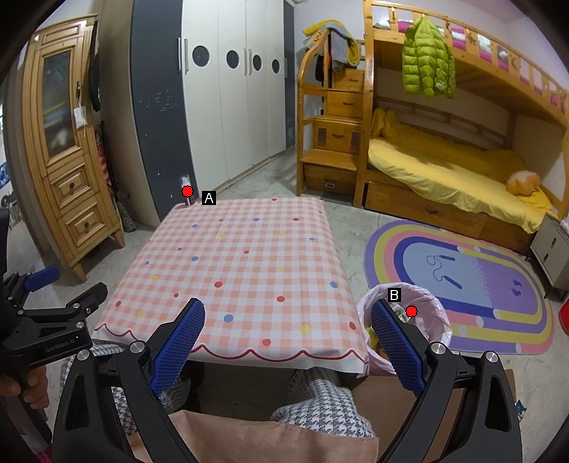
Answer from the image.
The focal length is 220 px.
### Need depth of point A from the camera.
60.3 centimetres

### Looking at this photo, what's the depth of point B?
55.4 centimetres

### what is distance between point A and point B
76.4 centimetres

